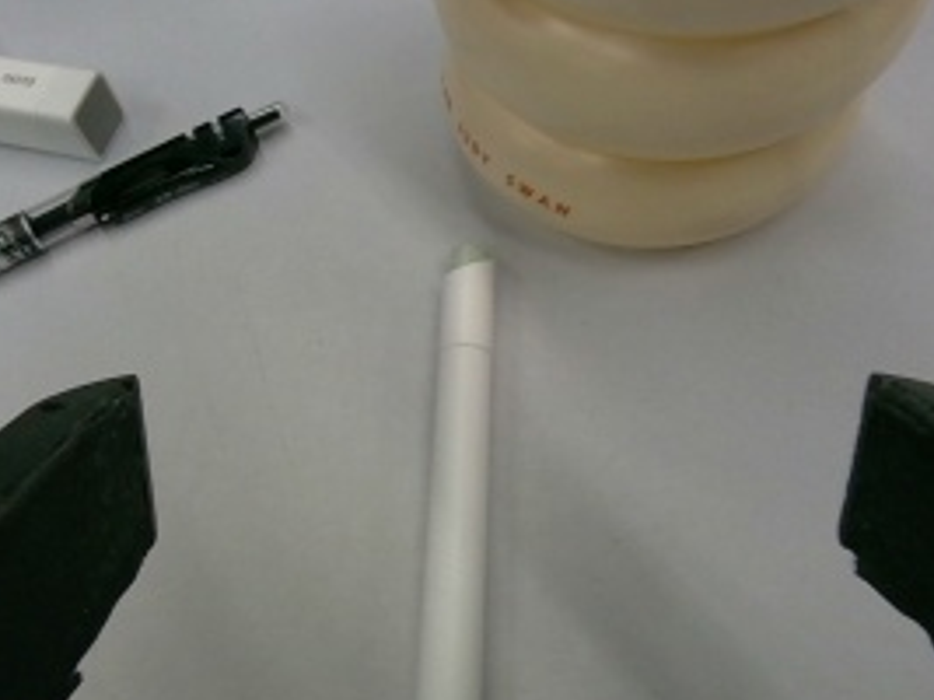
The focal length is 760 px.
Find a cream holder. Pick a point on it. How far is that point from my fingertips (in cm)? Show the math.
Where the fingertips would meet: pixel (485, 397), depth ≈ 11.2 cm
Cream holder: pixel (680, 92), depth ≈ 13.6 cm
Forward = object depth - fingertip depth = 13.6 - 11.2 = 2.4 cm
Right of the fingertips ≈ 3.7 cm
Down from the fingertips ≈ -5.3 cm
Straight-line distance = sqrt(forward^2 + right^2 + down^2) = sqrt(2.4^2 + 3.7^2 + (-5.3)^2) = 6.9 cm
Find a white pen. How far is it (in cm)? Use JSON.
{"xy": [456, 512], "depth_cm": 16.4}
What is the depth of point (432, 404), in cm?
17.9
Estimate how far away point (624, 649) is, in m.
0.15
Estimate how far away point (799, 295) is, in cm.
18.1
